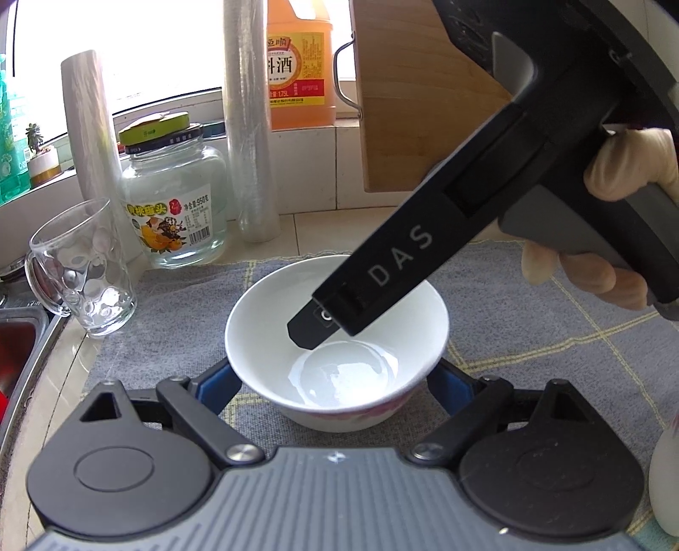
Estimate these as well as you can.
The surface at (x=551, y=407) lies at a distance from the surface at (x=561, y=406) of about 0.4 in.
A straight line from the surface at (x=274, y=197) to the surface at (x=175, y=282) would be 5.4 in long.
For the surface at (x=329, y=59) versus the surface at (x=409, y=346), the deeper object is the surface at (x=329, y=59).
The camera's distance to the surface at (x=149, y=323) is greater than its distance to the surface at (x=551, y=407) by 6.0 in.
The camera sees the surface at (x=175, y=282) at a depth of 10.6 in.
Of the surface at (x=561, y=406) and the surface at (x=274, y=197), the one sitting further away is the surface at (x=274, y=197).
